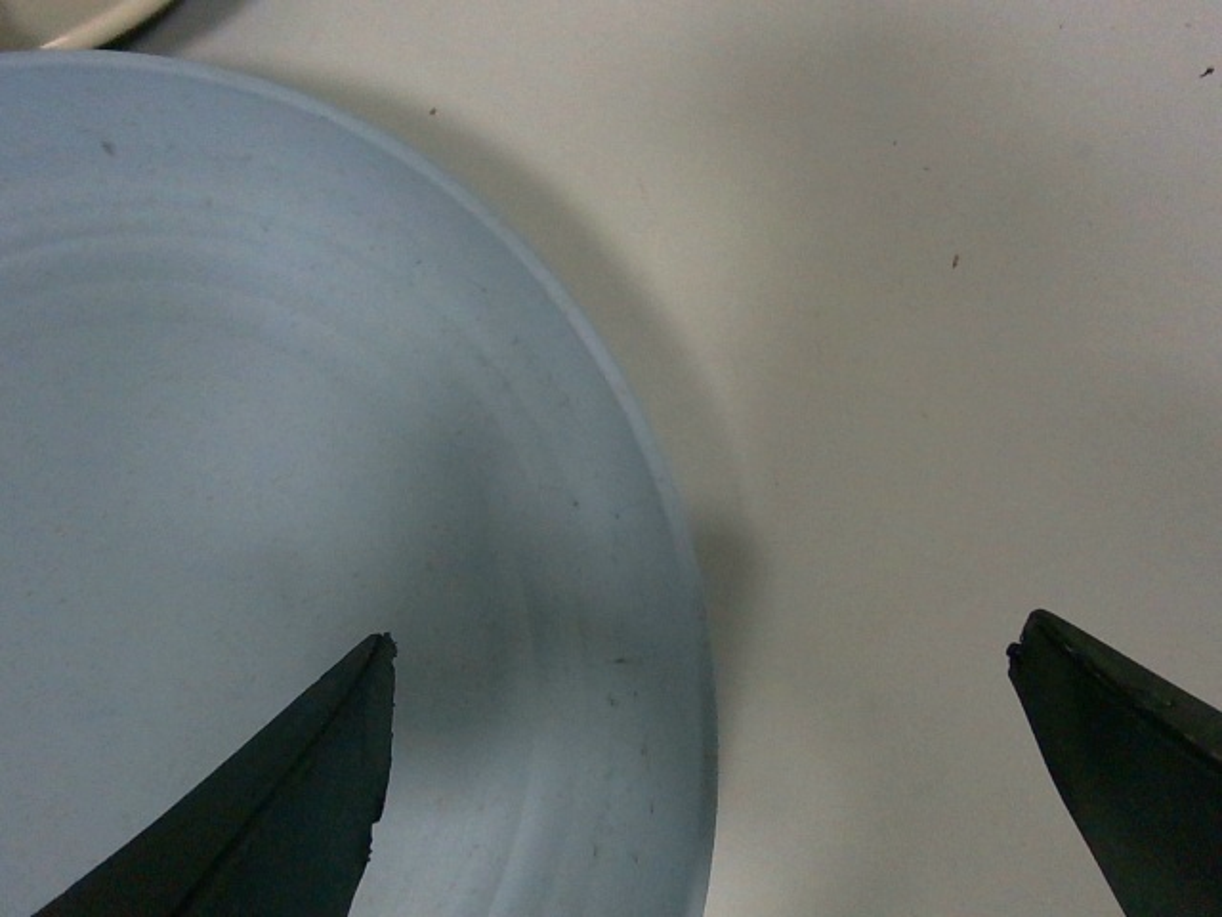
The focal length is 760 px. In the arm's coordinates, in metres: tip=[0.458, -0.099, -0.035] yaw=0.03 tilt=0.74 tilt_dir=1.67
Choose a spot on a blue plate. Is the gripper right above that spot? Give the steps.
Blue plate: at (289, 476)
Going straight down, the gripper lands at: (667, 637)
Offset right in the picture ≈ -0.070 m
Offset up in the picture ≈ 0.028 m
Picture right, in the arm's axes = (cos(yaw), sin(yaw)) = (cos(0.03), sin(0.03)) = (1.000, 0.030)
Picture up, in the arm's axes = (-sin(yaw), cos(yaw)) = (-0.030, 1.000)
Move = offset right * picture right + offset up * picture up = -0.070 * (1.000, 0.030) + 0.028 * (-0.030, 1.000) = (-0.071, 0.026) m
Goal = tip + move = (0.458, -0.099) + (-0.071, 0.026) = (0.387, -0.073) m
Distance to move = sqrt((-0.071)^2 + 0.026^2) = 0.076 m
Lined up (within 0.02 m)? 0.076 >= 0.02, so no
